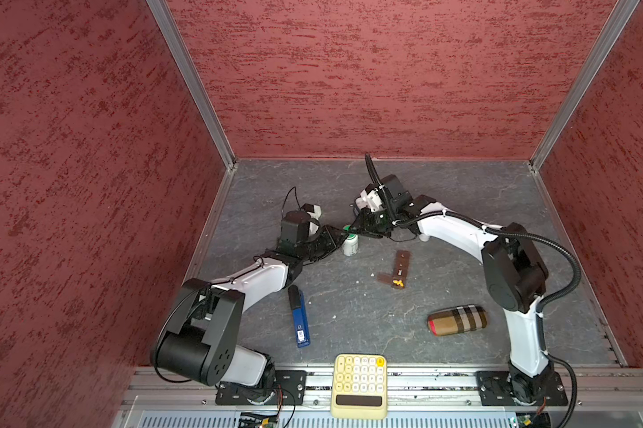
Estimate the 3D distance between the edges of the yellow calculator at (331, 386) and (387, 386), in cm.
12.9
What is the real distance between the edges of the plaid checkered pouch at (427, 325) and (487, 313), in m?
0.163
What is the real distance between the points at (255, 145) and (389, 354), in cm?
86.7
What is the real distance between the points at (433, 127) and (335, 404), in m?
0.875
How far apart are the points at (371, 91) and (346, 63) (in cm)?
11.7
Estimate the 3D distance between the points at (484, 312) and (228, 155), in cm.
104.1
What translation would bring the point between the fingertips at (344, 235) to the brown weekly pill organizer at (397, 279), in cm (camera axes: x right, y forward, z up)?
15.3, 1.4, -13.1
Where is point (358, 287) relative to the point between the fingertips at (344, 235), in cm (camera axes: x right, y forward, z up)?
3.9, 1.1, -15.3
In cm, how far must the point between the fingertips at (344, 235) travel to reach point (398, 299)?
23.6
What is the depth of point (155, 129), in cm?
84.8
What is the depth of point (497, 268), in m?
0.526
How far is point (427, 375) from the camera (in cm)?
79.2
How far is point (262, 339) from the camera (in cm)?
83.6
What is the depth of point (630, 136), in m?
0.829
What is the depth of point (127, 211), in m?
0.749
